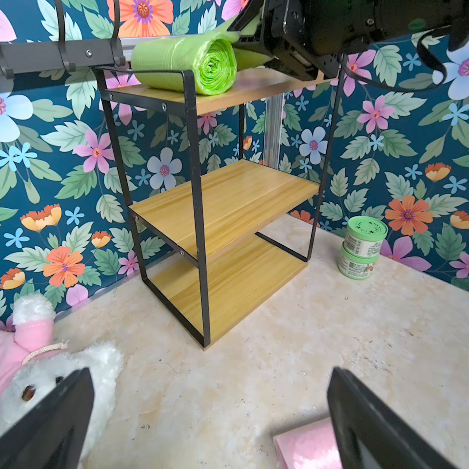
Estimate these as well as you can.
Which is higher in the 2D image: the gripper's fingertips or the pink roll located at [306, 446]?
In the 2D image, the gripper's fingertips appear higher than the pink roll located at [306, 446].
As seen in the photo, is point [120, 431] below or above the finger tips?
In the photo, point [120, 431] is below the finger tips.
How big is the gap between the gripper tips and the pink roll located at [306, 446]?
I'd put it at 0.278 m.
